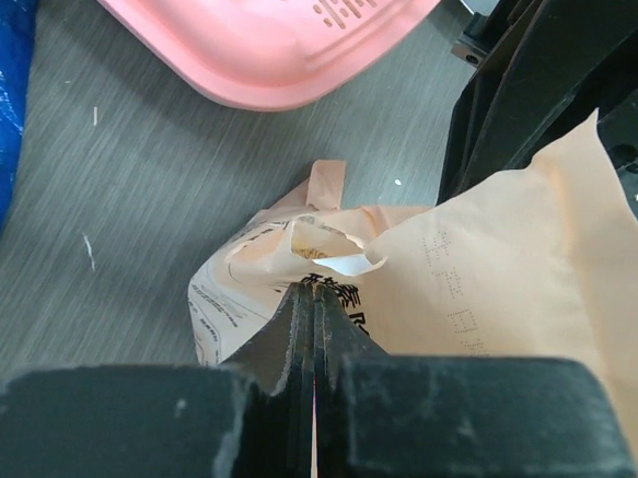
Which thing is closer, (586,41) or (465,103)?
(586,41)

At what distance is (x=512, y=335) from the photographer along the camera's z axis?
108 millimetres

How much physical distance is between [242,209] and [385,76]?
170 millimetres

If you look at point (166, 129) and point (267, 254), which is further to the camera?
point (166, 129)

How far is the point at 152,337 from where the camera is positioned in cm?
29.2

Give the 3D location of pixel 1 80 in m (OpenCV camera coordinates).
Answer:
(-0.182, -0.091, 0.245)

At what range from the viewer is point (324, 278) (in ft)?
0.44

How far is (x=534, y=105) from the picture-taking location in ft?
0.42

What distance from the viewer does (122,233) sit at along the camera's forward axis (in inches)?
11.36

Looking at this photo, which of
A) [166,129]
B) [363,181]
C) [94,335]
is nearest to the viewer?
[94,335]

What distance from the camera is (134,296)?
0.29m

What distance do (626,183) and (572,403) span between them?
1.769 feet

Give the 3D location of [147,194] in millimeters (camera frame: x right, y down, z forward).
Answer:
(-118, -31, 295)

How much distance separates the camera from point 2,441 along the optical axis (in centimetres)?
3.1

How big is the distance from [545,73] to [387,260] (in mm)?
70

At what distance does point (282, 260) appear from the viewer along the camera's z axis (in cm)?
13.4

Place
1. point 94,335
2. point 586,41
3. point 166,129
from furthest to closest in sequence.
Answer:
1. point 166,129
2. point 94,335
3. point 586,41

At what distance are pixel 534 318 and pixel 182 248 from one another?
24.7cm

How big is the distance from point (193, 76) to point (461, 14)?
29.1 cm

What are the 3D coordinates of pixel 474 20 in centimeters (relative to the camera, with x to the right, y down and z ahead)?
(6.4, -9.0, 17.5)

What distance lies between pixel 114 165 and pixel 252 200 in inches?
3.79

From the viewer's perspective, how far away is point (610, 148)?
0.13 m

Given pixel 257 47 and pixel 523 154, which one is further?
pixel 257 47
